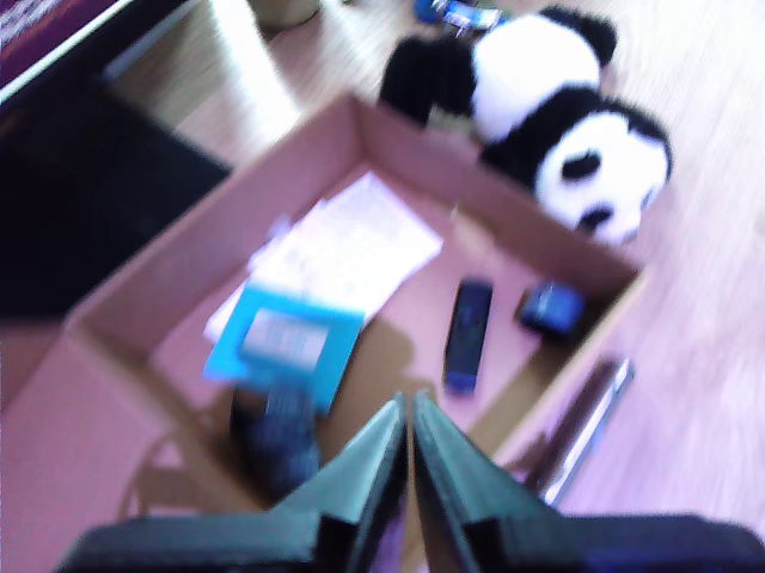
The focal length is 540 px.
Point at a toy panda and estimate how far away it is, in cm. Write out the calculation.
Location: (591, 154)
Edges: (464, 41), (668, 178)
Apparent size = √((668 − 464)² + (178 − 41)²) = 246 px
Real size ≈ 14.8 cm
Distance = focal length × real size / apparent size = 540 × 14.8 / 246 = 32.5 cm
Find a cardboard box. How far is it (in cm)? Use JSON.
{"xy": [136, 337], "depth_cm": 30.5}
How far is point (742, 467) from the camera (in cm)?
27.6
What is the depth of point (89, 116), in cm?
39.8
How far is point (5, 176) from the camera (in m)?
0.373
